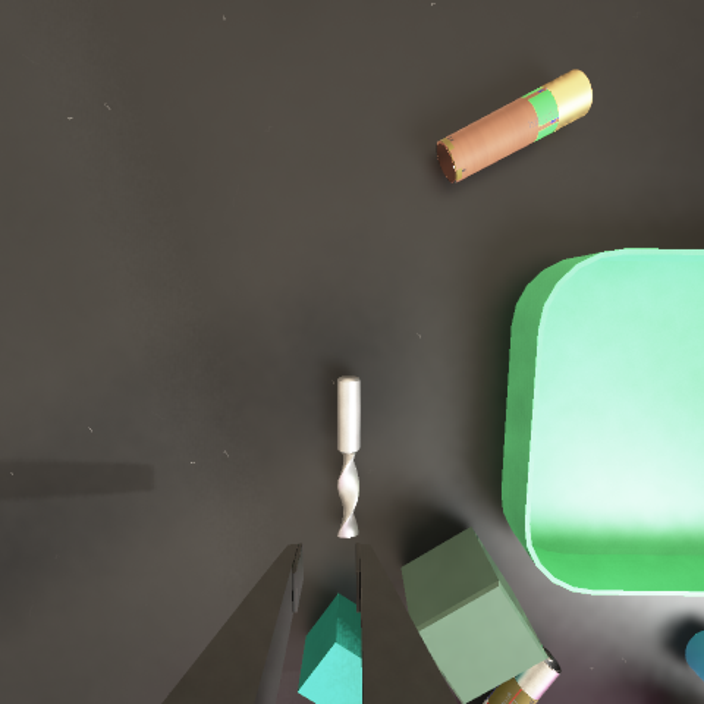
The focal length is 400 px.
> Which way is the block seen at (470, 616), left or right of the gripper jaws?
[A] right
[B] left
[A]
> How do I reposition the tool tip sideways and up or down so it's aimed at the tray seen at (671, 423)?
[A] 0.184 m right / 0.031 m up
[B] 0.184 m left / 0.031 m up
[C] 0.184 m right / 0.031 m down
[D] 0.184 m left / 0.031 m down
[A]
> aligned with the drill bit within 0.01 m?
[A] No
[B] Yes
[A]
